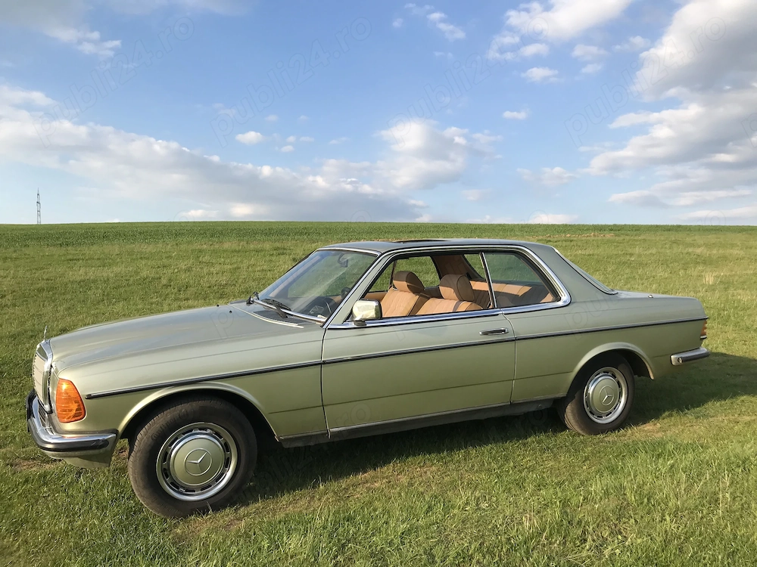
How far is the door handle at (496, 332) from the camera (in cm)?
365.3
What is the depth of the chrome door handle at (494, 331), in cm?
365.3
